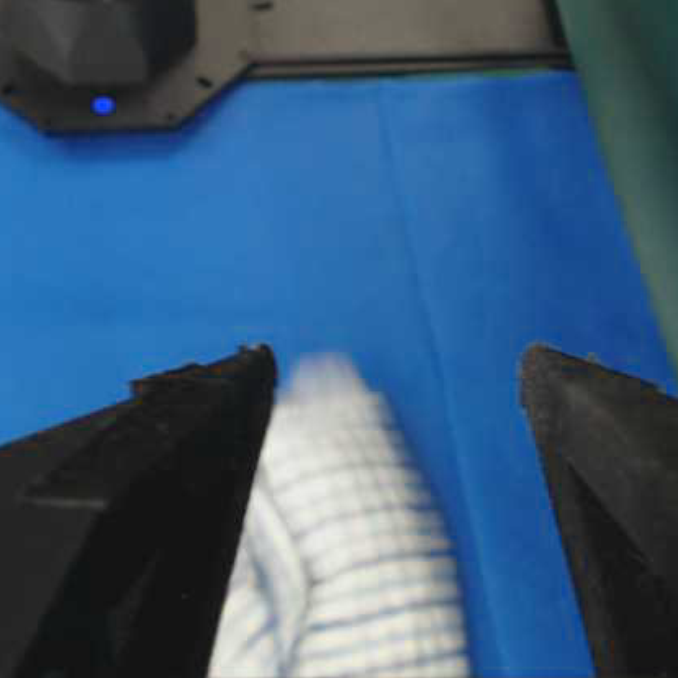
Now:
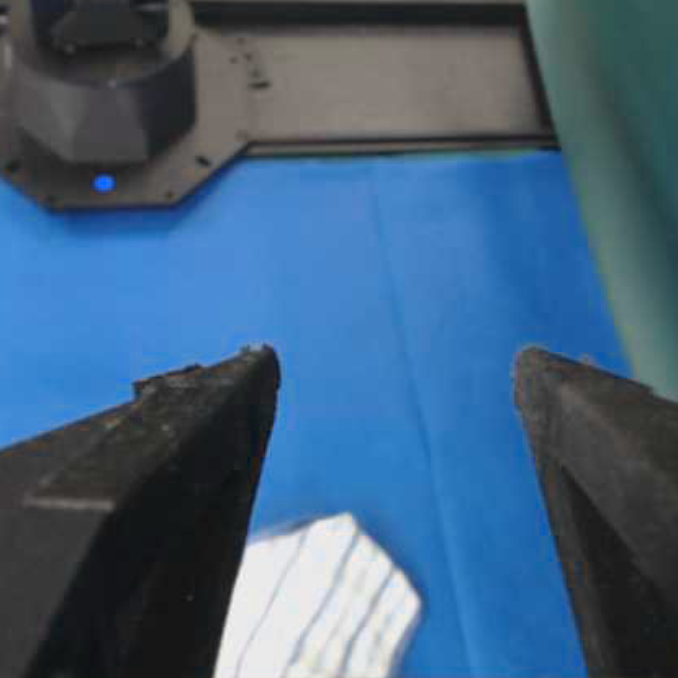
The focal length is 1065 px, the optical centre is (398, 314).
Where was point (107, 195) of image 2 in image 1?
[106, 117]
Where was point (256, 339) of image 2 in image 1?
[261, 264]
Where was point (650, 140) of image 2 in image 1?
[668, 54]
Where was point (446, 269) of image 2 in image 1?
[456, 192]
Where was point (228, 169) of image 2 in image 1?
[230, 90]
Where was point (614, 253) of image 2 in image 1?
[630, 174]
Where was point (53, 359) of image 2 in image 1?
[53, 284]
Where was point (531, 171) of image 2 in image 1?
[544, 92]
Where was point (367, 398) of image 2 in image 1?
[376, 323]
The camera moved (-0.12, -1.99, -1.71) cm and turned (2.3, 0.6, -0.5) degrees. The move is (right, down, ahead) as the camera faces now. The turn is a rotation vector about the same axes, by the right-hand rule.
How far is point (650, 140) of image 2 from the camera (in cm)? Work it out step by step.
Match in image 1: (668, 54)
Lens distortion: small
Without the rotation = (668, 54) rotated by (-2.3, -0.6, 0.5) degrees = (656, 102)
Disparity in y = 102 − 140 = -38 px
Pixels from centre = 102 − 314 = -212 px
Depth = (focal length × move down − pixels from centre × move ahead) ÷ disparity = (1065 × (-1.99) − (-212) × (-1.71)) ÷ (-38) = (-2119.35 − 362.52) ÷ (-38) = -2481.87 ÷ (-38) = 65.3 cm
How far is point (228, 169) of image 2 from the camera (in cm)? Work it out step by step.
Match in image 1: (230, 90)
Lens distortion: small
Without the rotation = (230, 90) rotated by (-2.3, -0.6, 0.5) degrees = (222, 132)
Disparity in y = 132 − 169 = -37 px
Pixels from centre = 132 − 314 = -182 px
Depth = (focal length × move down − pixels from centre × move ahead) ÷ disparity = (1065 × (-1.99) − (-182) × (-1.71)) ÷ (-37) = (-2119.35 − 311.22) ÷ (-37) = -2430.57 ÷ (-37) = 65.7 cm
